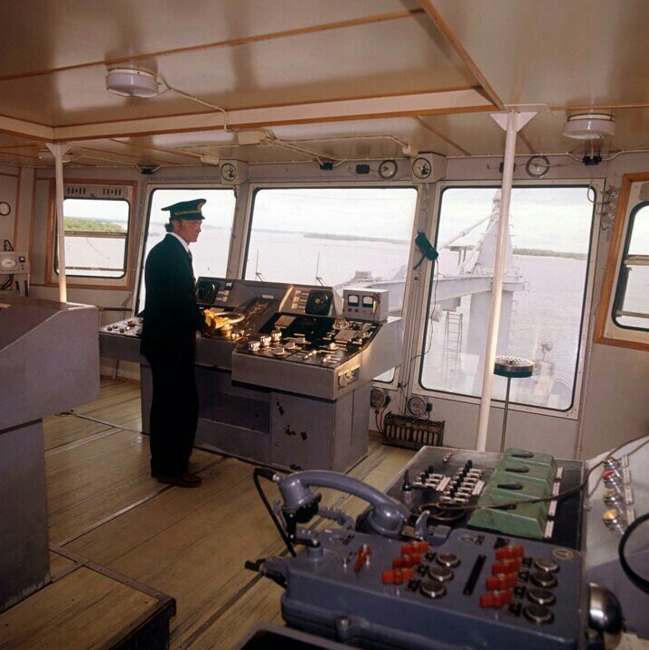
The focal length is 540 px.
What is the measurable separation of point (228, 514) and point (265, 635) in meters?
2.39

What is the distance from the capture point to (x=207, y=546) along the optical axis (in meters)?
2.88

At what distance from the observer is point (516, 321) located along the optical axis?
14.4 feet

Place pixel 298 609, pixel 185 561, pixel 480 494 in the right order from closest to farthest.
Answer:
pixel 298 609, pixel 480 494, pixel 185 561

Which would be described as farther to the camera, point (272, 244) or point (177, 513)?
point (272, 244)

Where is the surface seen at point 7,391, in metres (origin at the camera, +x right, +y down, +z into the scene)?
(-1.18, 0.25, 2.01)

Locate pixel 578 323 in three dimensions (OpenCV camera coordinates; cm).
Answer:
(195, -1, 411)

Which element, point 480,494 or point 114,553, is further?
point 114,553

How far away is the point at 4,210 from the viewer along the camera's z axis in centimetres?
620

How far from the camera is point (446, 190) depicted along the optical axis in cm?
456

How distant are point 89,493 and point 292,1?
9.96 ft

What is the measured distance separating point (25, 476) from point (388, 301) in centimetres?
269

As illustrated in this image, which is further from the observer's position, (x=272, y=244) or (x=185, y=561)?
(x=272, y=244)

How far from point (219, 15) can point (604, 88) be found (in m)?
1.70

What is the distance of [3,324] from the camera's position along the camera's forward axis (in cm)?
214

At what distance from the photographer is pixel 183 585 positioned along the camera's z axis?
8.35 feet

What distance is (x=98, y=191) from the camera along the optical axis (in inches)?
247

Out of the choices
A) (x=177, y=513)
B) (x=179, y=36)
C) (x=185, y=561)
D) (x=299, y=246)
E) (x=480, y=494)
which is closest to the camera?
(x=480, y=494)

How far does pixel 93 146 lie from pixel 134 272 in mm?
1701

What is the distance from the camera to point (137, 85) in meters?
2.65

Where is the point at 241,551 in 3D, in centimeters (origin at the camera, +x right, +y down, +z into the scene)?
(-44, 120, 284)

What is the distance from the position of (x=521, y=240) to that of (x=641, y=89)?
1.95m

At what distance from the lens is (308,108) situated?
3.19m
